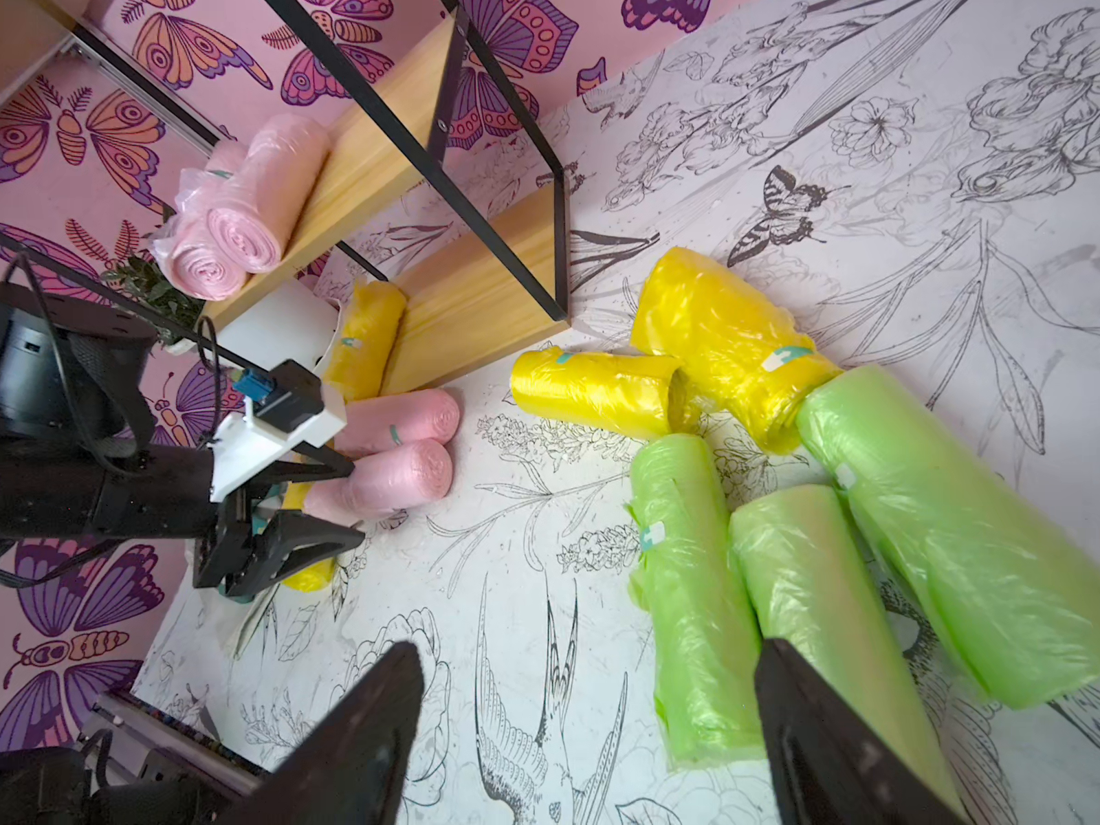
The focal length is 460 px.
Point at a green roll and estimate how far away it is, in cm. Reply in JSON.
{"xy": [1040, 625], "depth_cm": 16.0}
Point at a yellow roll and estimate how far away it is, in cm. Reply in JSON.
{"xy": [705, 319], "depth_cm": 27.4}
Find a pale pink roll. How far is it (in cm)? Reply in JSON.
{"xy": [256, 207], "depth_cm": 32.5}
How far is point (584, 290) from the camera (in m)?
0.429
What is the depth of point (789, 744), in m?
0.082
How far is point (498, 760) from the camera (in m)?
0.284
